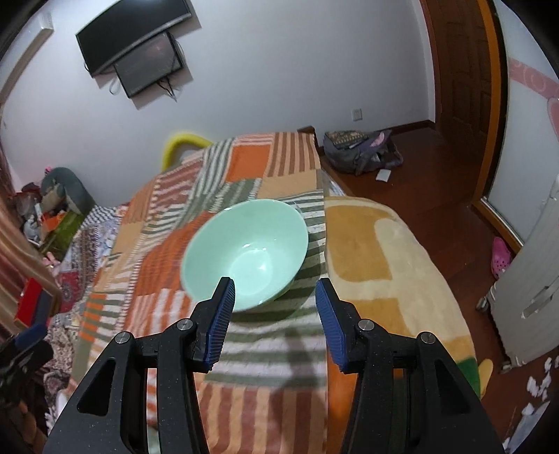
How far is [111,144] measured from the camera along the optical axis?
3.623ft

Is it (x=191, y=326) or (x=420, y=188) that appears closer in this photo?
(x=191, y=326)

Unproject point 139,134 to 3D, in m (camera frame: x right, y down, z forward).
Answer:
(-0.898, -0.655, 1.140)

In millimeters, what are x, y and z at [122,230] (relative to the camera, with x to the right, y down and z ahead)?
(-508, -6, 599)

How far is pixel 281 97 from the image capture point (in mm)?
1216

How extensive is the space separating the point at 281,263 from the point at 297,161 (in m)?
0.338

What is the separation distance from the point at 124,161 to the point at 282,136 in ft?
4.164

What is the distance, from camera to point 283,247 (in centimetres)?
24.9

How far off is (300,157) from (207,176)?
25.7 centimetres

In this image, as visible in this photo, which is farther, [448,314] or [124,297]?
[124,297]

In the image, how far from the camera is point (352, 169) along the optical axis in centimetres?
127.0

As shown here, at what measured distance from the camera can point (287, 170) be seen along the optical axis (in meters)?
0.483

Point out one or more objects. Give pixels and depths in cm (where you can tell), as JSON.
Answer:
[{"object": "backpack", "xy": [360, 154], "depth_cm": 117.8}, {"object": "white appliance", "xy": [531, 300]}]

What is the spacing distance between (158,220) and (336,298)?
21.43 inches

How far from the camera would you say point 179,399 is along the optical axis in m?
0.041

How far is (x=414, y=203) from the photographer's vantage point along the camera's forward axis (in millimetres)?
1014

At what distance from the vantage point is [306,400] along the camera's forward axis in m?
0.141

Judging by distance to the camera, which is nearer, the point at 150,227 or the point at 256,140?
the point at 150,227
